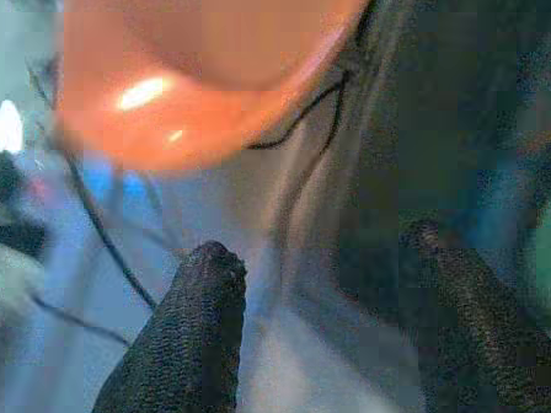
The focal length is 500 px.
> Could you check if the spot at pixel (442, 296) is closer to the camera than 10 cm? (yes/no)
yes
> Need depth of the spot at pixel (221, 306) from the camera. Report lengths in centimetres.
7.9 cm
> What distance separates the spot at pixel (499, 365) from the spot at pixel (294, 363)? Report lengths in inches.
14.1 in
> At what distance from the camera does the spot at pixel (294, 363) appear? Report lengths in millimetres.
404 mm
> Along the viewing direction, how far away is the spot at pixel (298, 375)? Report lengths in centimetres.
38.4 cm
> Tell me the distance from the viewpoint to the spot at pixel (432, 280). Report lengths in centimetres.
8.3 cm
